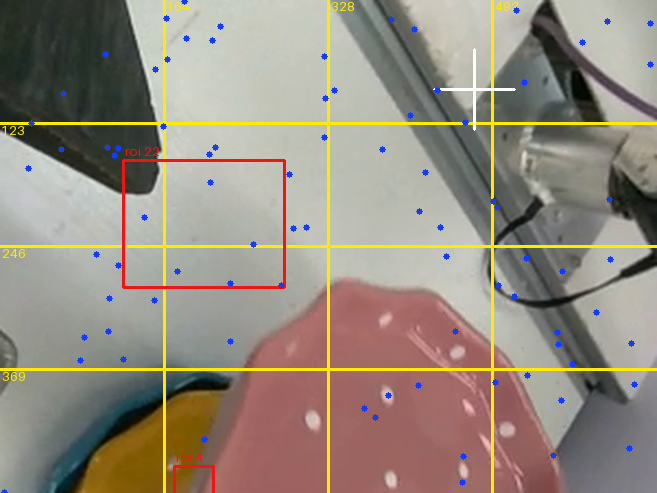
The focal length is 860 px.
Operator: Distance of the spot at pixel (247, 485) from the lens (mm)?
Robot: 248
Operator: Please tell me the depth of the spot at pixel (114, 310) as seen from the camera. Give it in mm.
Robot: 470
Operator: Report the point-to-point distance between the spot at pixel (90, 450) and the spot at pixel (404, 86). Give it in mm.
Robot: 299
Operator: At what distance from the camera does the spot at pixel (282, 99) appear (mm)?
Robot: 513
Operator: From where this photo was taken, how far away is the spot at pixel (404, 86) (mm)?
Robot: 572
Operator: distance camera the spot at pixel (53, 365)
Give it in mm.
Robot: 453
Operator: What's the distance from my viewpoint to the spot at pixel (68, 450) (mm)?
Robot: 465
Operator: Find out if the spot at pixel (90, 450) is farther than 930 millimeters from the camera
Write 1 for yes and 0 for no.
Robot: 0
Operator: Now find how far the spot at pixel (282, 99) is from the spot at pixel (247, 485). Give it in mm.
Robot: 307
